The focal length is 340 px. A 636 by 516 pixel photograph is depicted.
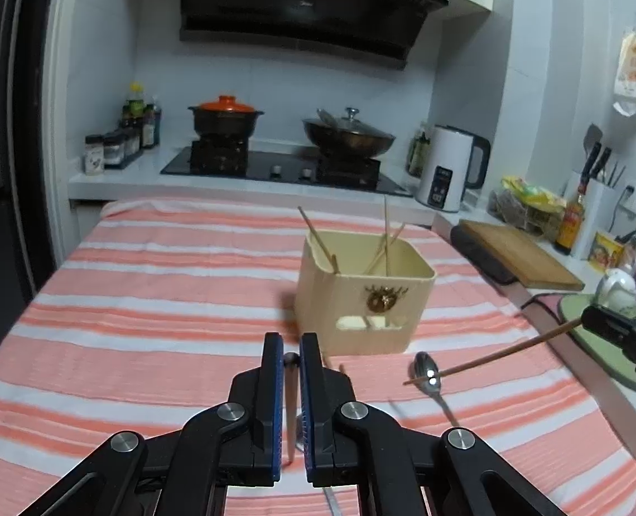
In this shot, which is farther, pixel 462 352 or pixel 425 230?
pixel 425 230

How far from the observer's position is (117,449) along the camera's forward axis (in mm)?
57

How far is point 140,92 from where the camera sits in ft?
3.54

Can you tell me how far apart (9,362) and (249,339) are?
0.33 m

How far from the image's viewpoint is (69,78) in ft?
2.02

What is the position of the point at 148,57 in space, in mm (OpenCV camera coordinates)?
(-655, -803, 1079)

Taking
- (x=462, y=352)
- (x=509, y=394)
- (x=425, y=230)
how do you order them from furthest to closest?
(x=425, y=230) > (x=462, y=352) > (x=509, y=394)

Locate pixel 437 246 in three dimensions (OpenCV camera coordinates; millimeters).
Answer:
(305, -30, 844)

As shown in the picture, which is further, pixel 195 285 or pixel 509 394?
pixel 195 285

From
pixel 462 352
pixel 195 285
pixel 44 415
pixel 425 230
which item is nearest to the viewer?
pixel 44 415

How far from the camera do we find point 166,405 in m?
0.32

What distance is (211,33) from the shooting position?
3.591 ft

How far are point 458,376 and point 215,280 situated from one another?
0.41 meters

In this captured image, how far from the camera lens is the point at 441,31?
1.23 meters

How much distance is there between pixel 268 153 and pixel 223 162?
0.977ft

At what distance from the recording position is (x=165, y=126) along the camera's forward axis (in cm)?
122.8

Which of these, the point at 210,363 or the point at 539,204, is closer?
the point at 210,363

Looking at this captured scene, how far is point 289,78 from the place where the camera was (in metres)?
1.24

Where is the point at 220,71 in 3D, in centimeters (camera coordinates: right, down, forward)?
(-37.3, -73.8, 117.8)

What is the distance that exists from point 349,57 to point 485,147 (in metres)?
0.70

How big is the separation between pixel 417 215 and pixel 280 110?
73.1cm

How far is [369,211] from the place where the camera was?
36.15 inches

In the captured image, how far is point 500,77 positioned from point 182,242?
1.09m
